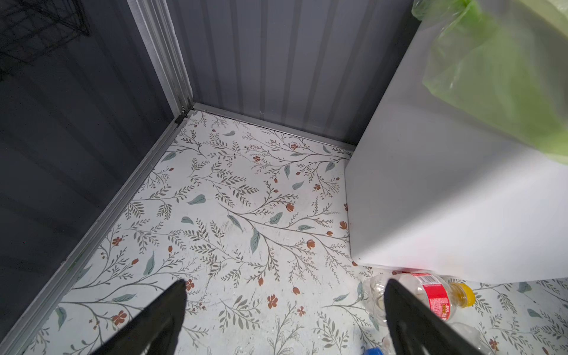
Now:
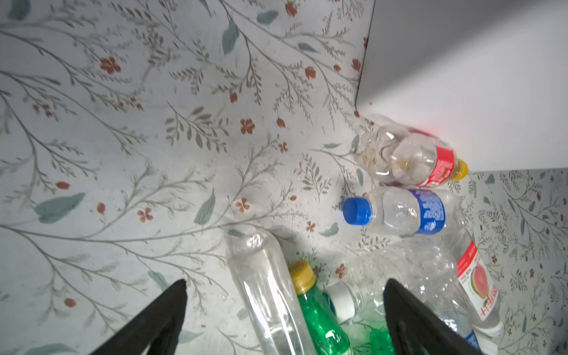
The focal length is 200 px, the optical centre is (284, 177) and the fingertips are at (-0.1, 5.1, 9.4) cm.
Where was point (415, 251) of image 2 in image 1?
out of view
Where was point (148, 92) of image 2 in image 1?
[208, 296]
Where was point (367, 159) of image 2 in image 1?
[375, 303]
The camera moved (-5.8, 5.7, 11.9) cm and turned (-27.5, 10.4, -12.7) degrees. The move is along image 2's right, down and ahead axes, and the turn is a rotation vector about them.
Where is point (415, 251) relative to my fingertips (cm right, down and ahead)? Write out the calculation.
Match in image 1: out of view, so can't triangulate
Depth by eye ~ 22.9 cm
Right of the camera ~ 15.1 cm
Down from the camera ~ 7.9 cm
Offset = (right, down, depth) - fingertips = (15.1, 7.9, 22.9) - (-0.1, 5.1, 9.4) = (15.2, 2.8, 13.5) cm
Would the fingertips close on that exact spot? no
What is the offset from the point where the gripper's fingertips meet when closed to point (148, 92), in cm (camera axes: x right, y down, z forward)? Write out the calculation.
Match in image 1: (208, 296)
Lens distortion: small, but non-square pixels can throw off triangulation
Depth by eye ~ 18.6 cm
Right of the camera ~ -12.7 cm
Down from the camera ~ -7.4 cm
Offset = (right, down, depth) - fingertips = (-12.7, -7.4, 18.6) - (-0.1, 5.1, 9.4) = (-12.6, -12.5, 9.2) cm
Would the fingertips close on that exact spot? no
